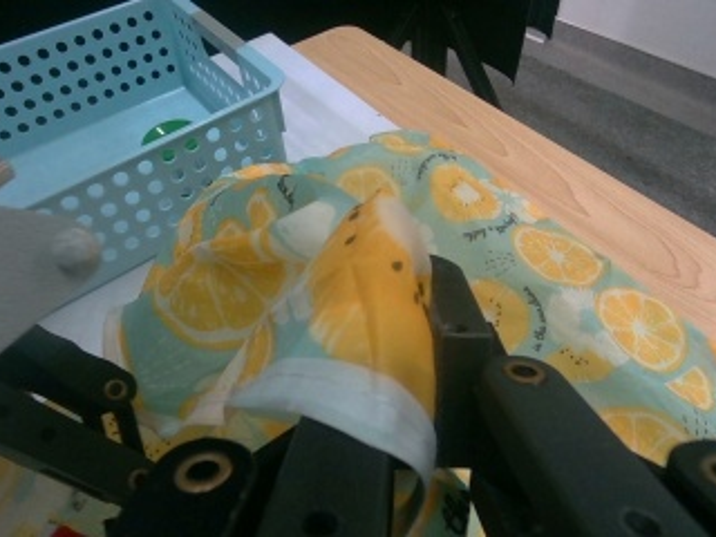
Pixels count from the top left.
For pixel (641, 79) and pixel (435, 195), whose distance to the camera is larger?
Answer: Pixel (641, 79)
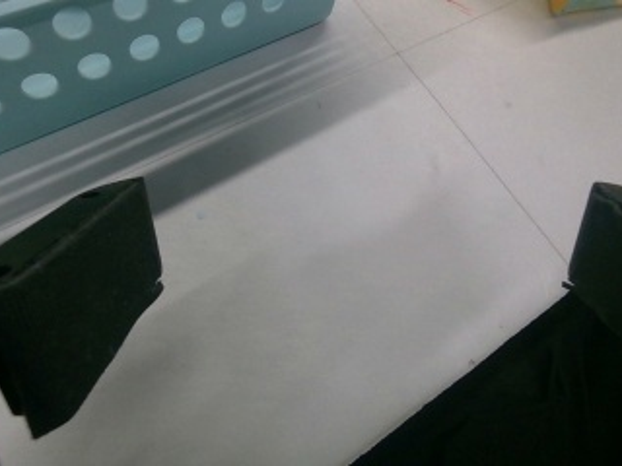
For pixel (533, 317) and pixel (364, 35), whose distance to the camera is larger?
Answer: Pixel (364, 35)
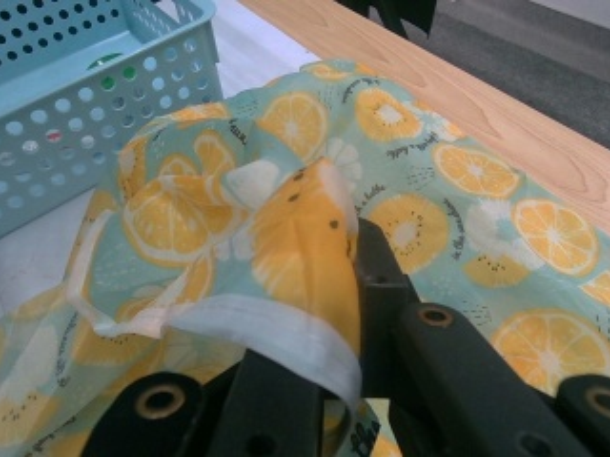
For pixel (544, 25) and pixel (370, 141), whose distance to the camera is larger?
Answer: Pixel (544, 25)
